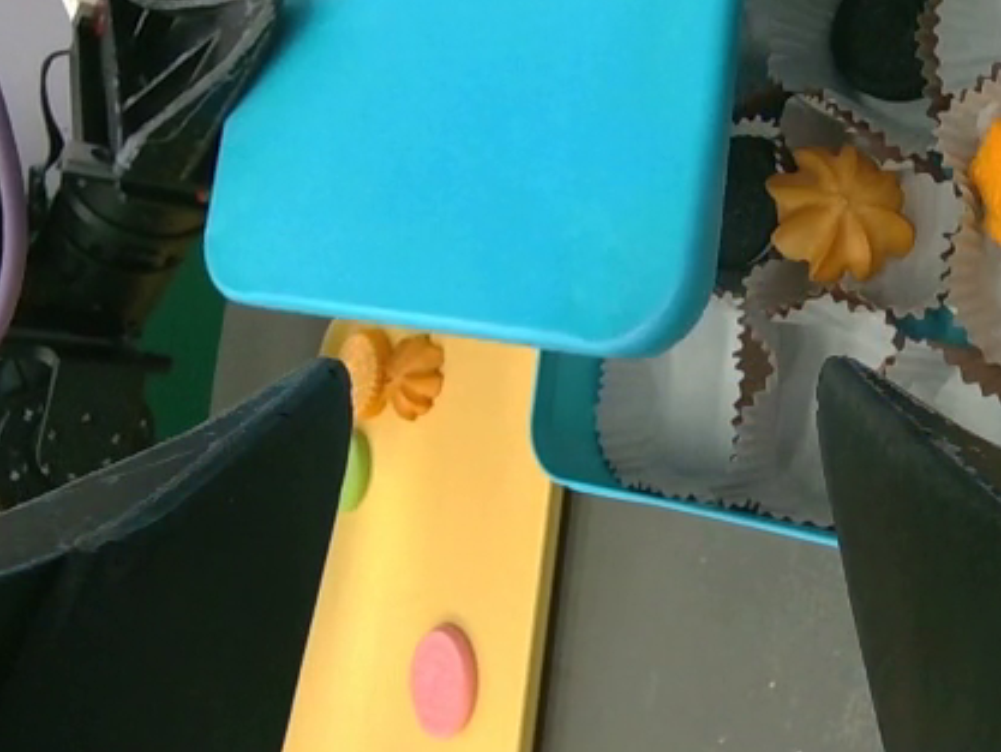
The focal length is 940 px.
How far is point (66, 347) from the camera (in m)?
0.377
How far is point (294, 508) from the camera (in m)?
0.120
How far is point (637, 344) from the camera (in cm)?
21.3
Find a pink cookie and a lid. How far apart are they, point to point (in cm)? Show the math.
Pink cookie: at (445, 673), depth ≈ 40.6 cm
Lid: at (476, 140), depth ≈ 24.7 cm
Difference in the image plane ≈ 21.5 cm
Depth difference = 40.6 - 24.7 = 15.9 cm
Total distance = √(difference in the image plane² + depth difference²) = √(21.5² + 15.9²) = 26.7 cm
